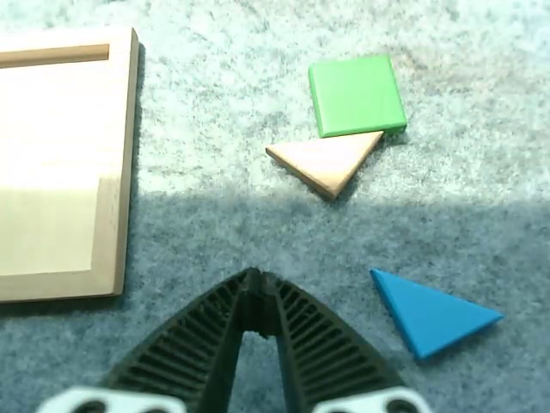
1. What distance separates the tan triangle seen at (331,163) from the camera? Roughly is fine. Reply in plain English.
The camera sees the tan triangle seen at (331,163) at a depth of 15 cm.
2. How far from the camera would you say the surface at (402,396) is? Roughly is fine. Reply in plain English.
The surface at (402,396) appears at a camera distance of 8 cm.
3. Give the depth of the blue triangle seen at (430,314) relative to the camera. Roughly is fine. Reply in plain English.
The distance between the lens and the blue triangle seen at (430,314) is 14 cm.
